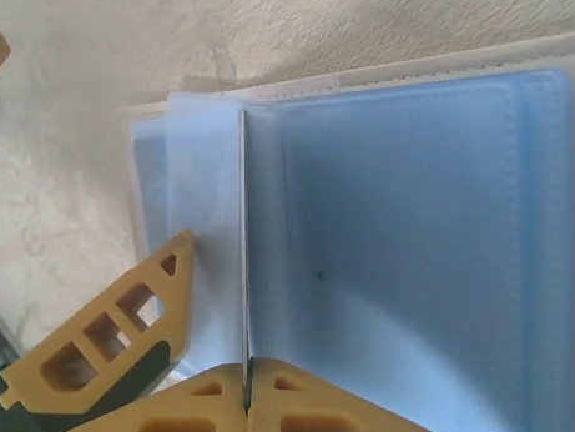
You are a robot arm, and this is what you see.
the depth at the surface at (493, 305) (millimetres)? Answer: 94 mm
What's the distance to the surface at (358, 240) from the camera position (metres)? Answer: 0.112 m
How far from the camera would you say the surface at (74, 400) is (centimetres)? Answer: 10.9 cm
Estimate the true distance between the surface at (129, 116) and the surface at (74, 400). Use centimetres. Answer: 11.1 cm
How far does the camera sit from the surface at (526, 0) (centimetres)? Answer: 8.2 cm
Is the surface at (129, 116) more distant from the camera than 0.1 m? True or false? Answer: true
